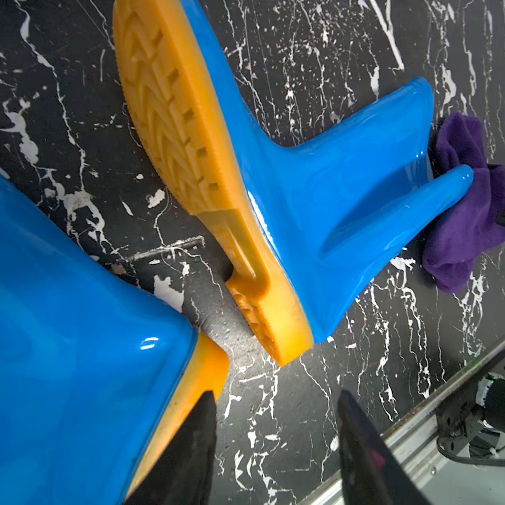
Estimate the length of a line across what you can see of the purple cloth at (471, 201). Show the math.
True size ≈ 19.7 cm
Edges: (462, 289), (481, 121)
Size in pixels = √((481 − 462)² + (289 − 121)²) = 169 px
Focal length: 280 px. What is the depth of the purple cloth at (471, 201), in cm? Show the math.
Depth = focal length × true size ÷ size in pixels = 280 × 19.7 ÷ 169 = 32.6 cm
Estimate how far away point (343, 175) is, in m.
0.26
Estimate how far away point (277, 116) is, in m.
0.24
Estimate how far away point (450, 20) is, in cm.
34.1
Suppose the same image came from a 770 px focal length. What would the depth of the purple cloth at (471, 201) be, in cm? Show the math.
Depth = focal length × true size ÷ size in pixels = 770 × 19.7 ÷ 169 = 89.8 cm
